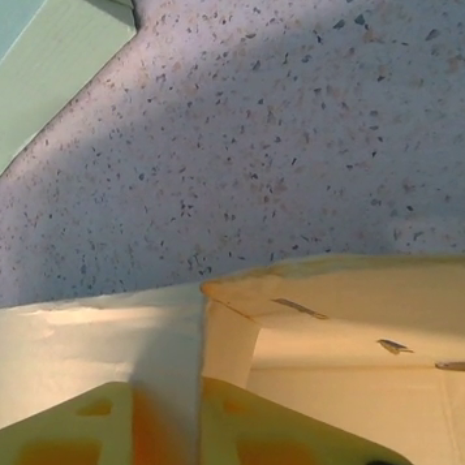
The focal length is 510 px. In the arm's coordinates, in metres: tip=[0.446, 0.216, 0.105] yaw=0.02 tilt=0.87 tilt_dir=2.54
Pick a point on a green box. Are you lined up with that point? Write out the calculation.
Green box: pixel (8, 24)
Going straight down, the gripper lands at: (369, 327)
Error right in the image ≈ -0.138 m
Error up in the image ≈ 0.121 m
Image right, in the arm's axes = (cos(yaw), sin(yaw)) = (cos(0.02), sin(0.02)) = (1.000, 0.020)
Image up, in the arm's axes = (-sin(yaw), cos(yaw)) = (-0.020, 1.000)
Move = error right × image right + error up × image up = -0.138 × (1.000, 0.020) + 0.121 × (-0.020, 1.000) = (-0.140, 0.118) m
Target = tip + move = (0.446, 0.216) + (-0.140, 0.118) = (0.306, 0.334) m
Distance to move = √((-0.140)² + 0.118²) = 0.183 m
Lined up (within 0.02 m)? 0.183 ≥ 0.02, so no
